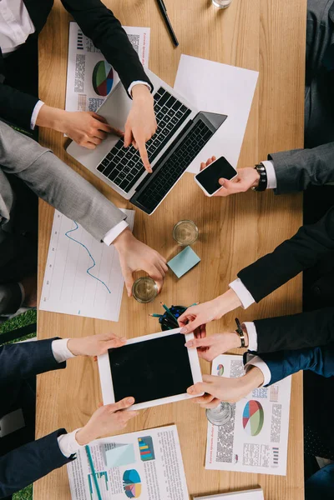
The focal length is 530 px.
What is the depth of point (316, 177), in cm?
135.6
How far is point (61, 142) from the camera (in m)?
1.39
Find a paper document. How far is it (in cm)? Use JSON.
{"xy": [250, 427], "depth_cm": 134.8}
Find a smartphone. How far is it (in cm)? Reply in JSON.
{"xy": [215, 176], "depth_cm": 132.5}
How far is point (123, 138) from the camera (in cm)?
136.9
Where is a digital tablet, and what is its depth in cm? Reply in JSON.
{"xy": [150, 370], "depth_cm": 121.9}
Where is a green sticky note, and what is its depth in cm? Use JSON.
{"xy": [184, 262], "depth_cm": 135.6}
